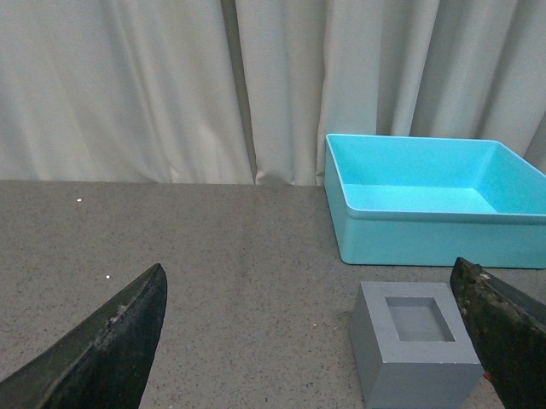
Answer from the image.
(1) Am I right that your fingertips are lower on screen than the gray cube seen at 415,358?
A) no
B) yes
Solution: A) no
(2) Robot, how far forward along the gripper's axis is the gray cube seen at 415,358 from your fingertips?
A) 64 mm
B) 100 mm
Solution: B) 100 mm
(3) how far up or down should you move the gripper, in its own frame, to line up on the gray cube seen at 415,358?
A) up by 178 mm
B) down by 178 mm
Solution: B) down by 178 mm
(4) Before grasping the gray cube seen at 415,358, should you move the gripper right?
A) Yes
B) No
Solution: A) Yes
